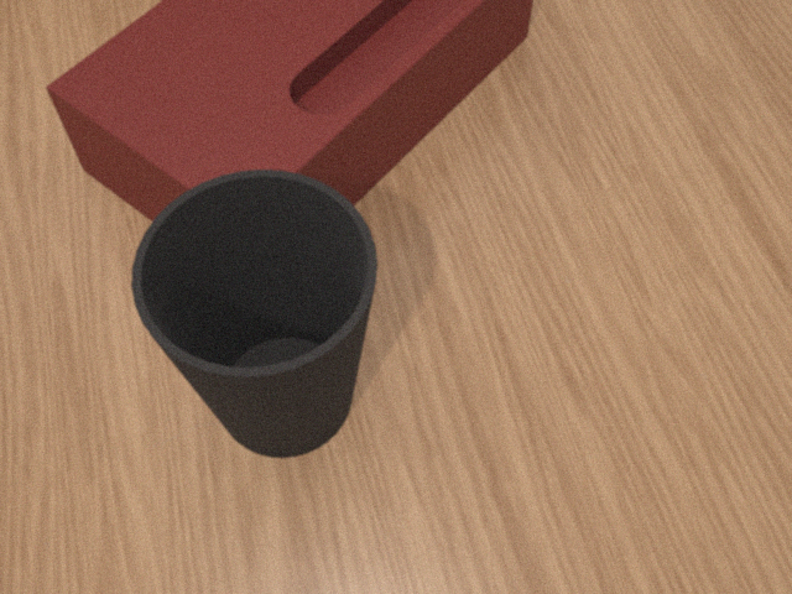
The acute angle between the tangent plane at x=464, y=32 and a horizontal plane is 90°.
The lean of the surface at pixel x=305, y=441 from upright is 7°.
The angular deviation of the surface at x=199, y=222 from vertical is 7°.
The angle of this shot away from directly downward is 31°.
